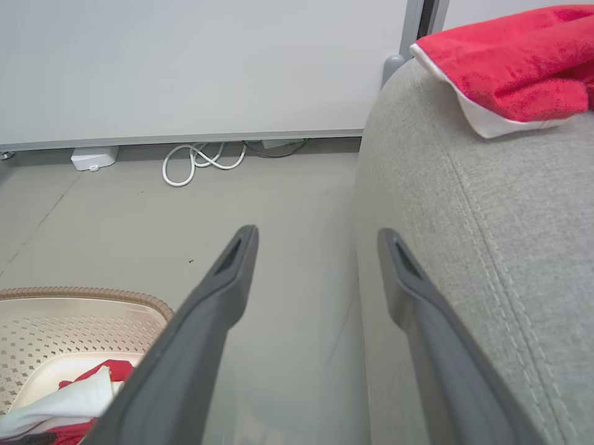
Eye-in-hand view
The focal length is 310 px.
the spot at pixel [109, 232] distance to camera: 62.2 centimeters
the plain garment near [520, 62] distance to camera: 15.7 centimeters
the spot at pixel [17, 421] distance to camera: 28.0 centimeters
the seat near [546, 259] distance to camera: 12.7 centimeters
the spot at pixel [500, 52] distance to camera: 16.6 centimeters
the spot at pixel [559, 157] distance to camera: 15.7 centimeters
